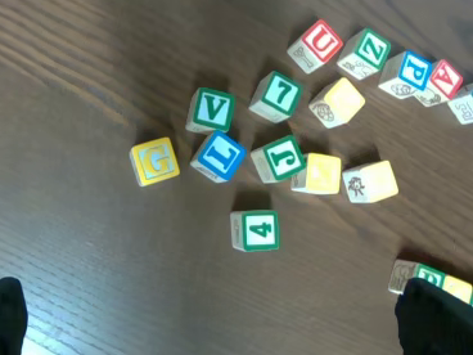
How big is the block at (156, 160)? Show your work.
Real span ~ 3.2 cm
Edges: (132, 168), (174, 155)
Apparent span = sqrt((174 - 132)**2 + (168 - 155)**2) = 44 px
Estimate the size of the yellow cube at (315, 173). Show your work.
Real span ~ 3.5 cm
Edges: (299, 172), (340, 175)
Apparent span = sqrt((340 - 299)**2 + (175 - 172)**2) = 41 px
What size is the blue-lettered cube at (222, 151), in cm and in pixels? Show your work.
Real span ~ 3.4 cm
Edges: (206, 175), (232, 139)
Apparent span = sqrt((232 - 206)**2 + (175 - 139)**2) = 44 px
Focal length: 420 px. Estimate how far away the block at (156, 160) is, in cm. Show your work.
Distance from the camera = focal length * real span / apparent span = 420 * 3.2 / 44 = 30.5 cm
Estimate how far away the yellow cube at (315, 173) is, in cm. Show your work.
Distance from the camera = focal length * real span / apparent span = 420 * 3.5 / 41 = 35.9 cm
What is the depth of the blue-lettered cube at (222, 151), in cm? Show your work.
Distance from the camera = focal length * real span / apparent span = 420 * 3.4 / 44 = 32.5 cm
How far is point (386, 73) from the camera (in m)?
0.40
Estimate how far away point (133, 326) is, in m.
0.33
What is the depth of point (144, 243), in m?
0.34
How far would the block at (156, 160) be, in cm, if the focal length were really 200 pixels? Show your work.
Distance from the camera = focal length * real span / apparent span = 200 * 3.2 / 44 = 14.5 cm
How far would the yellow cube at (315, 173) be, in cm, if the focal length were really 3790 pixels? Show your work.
Distance from the camera = focal length * real span / apparent span = 3790 * 3.5 / 41 = 323.5 cm
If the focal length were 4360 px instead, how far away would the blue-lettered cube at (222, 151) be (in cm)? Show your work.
Distance from the camera = focal length * real span / apparent span = 4360 * 3.4 / 44 = 336.9 cm
